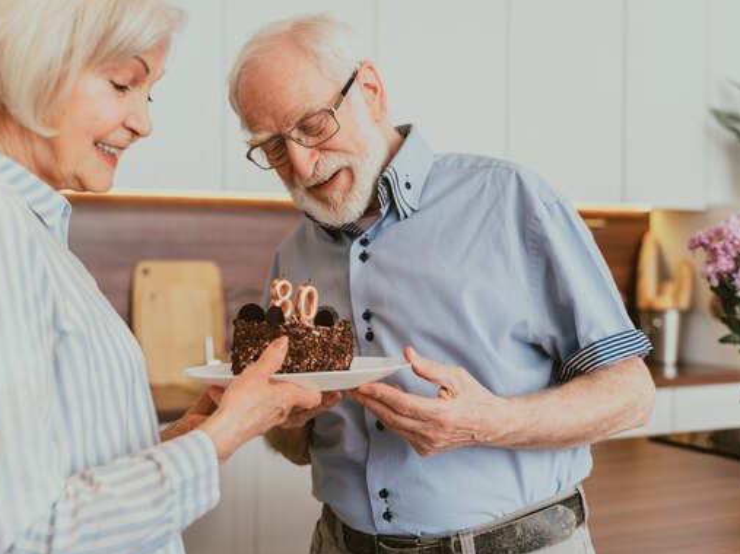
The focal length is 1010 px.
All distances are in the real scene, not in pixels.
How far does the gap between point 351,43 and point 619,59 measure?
6.92ft

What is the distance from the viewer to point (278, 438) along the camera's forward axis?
1526 mm

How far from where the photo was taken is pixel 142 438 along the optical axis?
3.29 ft

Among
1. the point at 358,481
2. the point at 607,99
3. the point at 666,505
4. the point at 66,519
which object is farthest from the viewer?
the point at 607,99

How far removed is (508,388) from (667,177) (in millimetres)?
2350

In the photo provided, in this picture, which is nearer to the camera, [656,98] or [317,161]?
[317,161]

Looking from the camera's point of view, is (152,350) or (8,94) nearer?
(8,94)

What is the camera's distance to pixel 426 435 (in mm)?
1197

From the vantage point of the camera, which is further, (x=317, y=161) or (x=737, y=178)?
(x=737, y=178)

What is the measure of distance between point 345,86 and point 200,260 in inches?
65.4

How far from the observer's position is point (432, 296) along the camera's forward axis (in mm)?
1383

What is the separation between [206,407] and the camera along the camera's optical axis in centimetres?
135

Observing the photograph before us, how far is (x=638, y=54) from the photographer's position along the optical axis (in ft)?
11.2

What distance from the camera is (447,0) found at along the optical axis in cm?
303

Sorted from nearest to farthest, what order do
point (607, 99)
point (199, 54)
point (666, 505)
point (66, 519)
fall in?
point (66, 519) < point (666, 505) < point (199, 54) < point (607, 99)

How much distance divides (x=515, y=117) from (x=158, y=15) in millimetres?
2312

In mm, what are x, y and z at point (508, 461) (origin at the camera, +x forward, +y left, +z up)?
(1318, -180, -240)

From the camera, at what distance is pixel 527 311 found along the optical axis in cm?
136

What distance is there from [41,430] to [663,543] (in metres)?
1.08

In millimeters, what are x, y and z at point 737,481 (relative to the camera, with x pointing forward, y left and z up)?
(1949, -705, -393)

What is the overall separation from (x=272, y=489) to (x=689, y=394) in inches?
65.5

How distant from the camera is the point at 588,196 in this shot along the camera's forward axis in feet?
10.9

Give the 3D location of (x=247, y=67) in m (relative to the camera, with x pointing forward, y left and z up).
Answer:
(1.47, 0.18, 0.30)
